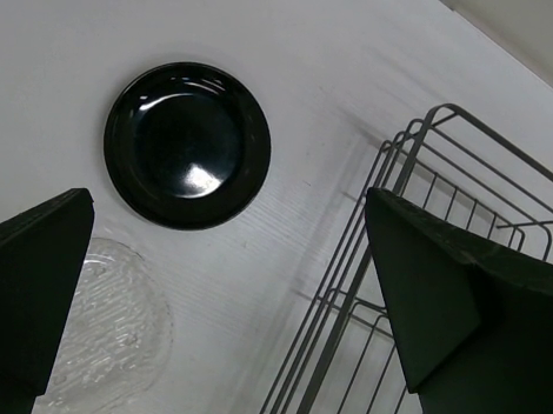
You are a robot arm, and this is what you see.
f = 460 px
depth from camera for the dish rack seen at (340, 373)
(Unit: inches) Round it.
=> approximately 18 in
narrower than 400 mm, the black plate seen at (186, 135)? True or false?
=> true
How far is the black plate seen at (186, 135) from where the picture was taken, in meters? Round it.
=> approximately 0.42 m
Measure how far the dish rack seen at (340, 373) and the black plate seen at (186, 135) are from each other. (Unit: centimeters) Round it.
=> approximately 28 cm
